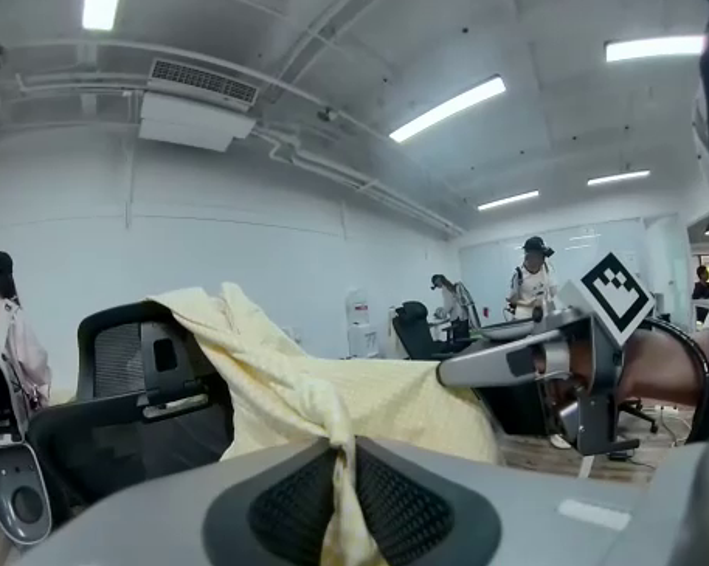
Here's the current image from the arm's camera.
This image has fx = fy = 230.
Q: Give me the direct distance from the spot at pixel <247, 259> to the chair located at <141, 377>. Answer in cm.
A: 231 cm
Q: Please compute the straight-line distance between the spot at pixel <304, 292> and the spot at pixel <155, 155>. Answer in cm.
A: 220 cm
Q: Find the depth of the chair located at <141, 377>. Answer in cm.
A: 23 cm
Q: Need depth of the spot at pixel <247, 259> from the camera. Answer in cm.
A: 235 cm
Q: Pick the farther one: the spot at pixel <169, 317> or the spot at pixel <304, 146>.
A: The spot at pixel <304, 146>
